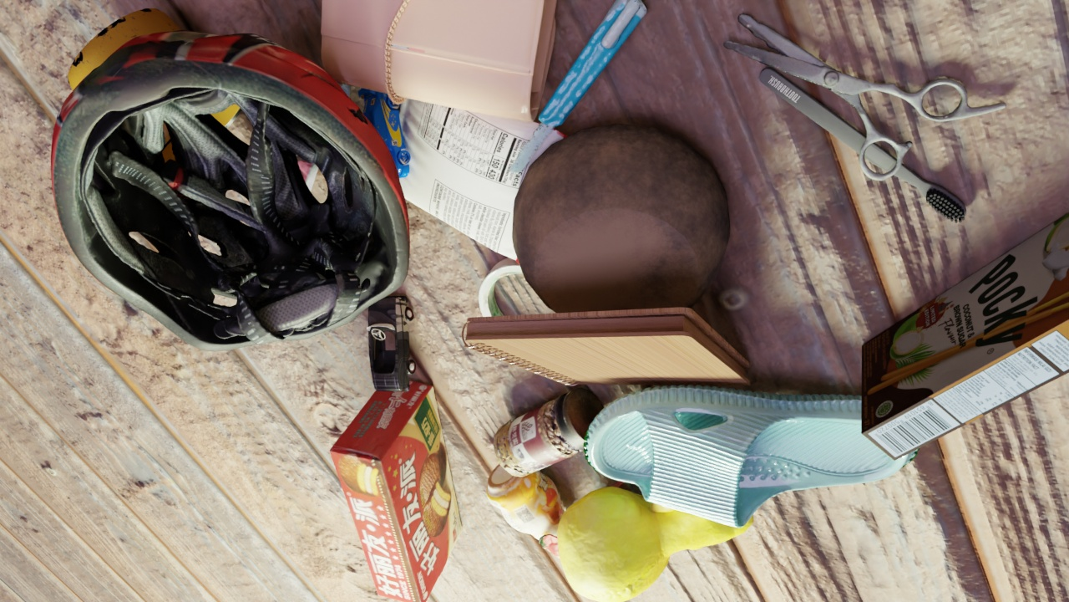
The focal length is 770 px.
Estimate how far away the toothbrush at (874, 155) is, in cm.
50.8
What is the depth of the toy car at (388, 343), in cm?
73.5
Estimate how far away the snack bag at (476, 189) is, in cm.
60.2
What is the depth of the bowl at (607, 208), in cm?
56.0
